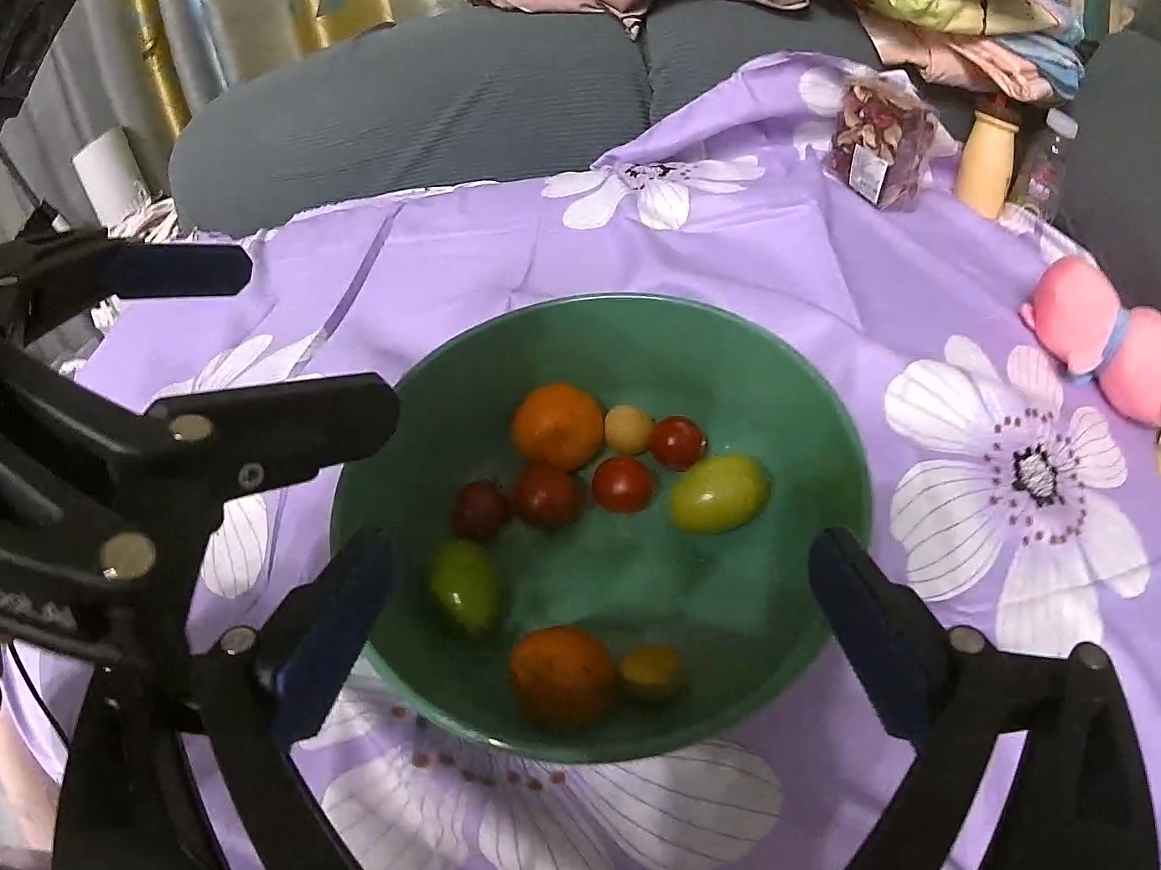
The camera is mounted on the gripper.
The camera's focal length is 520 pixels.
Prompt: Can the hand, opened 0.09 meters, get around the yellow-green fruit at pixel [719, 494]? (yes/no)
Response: yes

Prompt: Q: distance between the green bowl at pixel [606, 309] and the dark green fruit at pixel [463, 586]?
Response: roughly 0.145 meters

